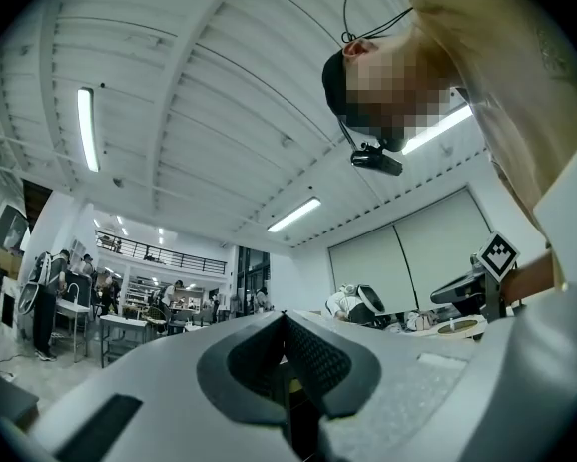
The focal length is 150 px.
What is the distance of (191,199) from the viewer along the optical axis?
7.232 feet

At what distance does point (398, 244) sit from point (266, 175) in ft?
9.846

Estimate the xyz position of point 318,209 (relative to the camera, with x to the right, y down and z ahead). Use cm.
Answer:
(62.2, -45.0, 302.9)

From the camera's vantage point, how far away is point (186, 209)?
263.5 centimetres

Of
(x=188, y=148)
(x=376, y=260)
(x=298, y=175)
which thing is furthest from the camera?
(x=376, y=260)

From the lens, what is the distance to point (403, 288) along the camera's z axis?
98.78 inches

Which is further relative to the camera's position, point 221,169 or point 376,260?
point 376,260

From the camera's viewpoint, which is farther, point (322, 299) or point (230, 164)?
point (322, 299)

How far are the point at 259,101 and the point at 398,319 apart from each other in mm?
4148

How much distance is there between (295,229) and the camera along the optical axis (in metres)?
3.666

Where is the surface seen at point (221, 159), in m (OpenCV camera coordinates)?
(-0.905, -0.975, 1.823)

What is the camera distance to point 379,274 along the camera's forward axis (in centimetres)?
294.4

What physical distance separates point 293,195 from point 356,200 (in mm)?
1289

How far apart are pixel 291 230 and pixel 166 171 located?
2.842 m

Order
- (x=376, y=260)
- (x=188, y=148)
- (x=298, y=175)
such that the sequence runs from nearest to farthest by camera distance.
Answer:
(x=188, y=148) → (x=298, y=175) → (x=376, y=260)

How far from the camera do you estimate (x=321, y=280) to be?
3.760 meters

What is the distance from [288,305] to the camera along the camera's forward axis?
13.893 feet

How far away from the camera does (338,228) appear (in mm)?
3728

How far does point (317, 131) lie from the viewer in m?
1.576

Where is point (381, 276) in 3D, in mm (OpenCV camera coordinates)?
(2024, 991, 2899)

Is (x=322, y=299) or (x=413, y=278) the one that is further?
(x=322, y=299)

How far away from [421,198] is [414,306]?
7.142 feet

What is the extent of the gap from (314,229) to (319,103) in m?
2.779
